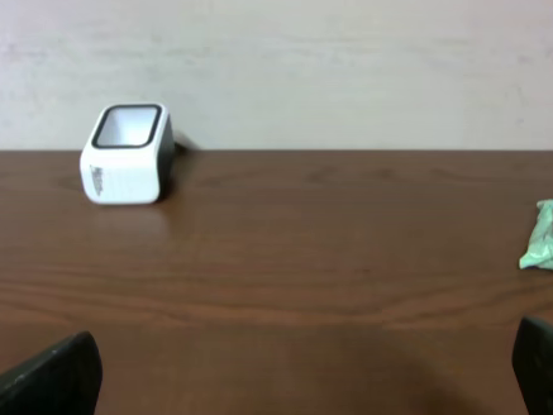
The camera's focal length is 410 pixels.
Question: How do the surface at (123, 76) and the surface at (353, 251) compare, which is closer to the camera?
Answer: the surface at (353, 251)

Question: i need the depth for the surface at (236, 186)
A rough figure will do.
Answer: about 21 inches

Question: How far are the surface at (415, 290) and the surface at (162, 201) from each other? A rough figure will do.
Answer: about 12 inches

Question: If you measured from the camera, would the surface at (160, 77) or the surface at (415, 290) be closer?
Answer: the surface at (415, 290)

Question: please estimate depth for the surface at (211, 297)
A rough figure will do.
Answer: about 14 inches

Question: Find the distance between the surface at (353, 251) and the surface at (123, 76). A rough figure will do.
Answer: about 16 inches

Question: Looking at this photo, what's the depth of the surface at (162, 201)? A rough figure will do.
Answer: about 20 inches

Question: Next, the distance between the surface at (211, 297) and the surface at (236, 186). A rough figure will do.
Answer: about 8 inches

